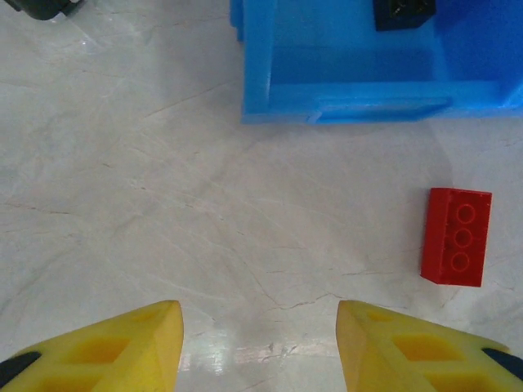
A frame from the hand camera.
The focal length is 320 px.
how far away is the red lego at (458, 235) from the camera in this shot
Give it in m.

0.21 m.

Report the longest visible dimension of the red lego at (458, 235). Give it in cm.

6 cm.

